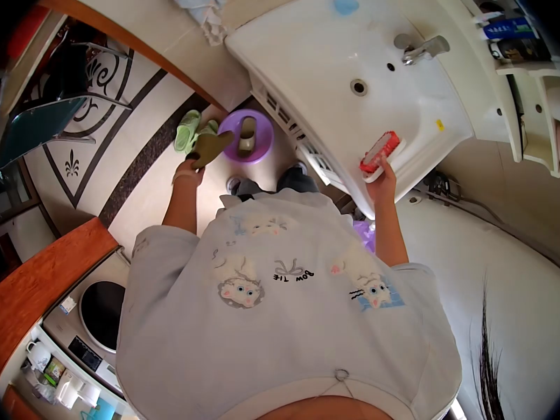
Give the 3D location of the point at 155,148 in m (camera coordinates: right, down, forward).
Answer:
(-0.805, -0.415, 1.189)

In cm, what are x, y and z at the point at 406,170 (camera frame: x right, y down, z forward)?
(34.8, -11.5, 51.3)

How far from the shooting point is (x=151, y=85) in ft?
3.570

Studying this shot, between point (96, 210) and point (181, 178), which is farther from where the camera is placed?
point (96, 210)

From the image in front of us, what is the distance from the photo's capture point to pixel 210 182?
1.331 meters

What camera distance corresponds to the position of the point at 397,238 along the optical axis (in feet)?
1.327

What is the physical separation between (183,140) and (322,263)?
1.217m

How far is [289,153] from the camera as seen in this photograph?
1246 millimetres

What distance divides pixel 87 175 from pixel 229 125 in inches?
48.89

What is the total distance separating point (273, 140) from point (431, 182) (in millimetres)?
828

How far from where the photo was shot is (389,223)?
42.1 cm

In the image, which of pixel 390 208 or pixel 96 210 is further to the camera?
pixel 96 210

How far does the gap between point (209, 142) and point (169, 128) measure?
834 millimetres

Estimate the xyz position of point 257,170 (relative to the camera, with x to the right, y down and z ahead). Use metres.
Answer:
(-0.133, -0.232, 1.231)

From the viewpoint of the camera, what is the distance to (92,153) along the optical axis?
1125 millimetres

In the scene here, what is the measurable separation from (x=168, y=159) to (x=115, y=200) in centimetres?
58.7

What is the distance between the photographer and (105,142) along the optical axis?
3.669 ft

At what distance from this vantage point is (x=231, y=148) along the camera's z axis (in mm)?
1134

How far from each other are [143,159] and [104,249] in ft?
2.306

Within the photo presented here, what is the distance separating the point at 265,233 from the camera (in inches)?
11.62
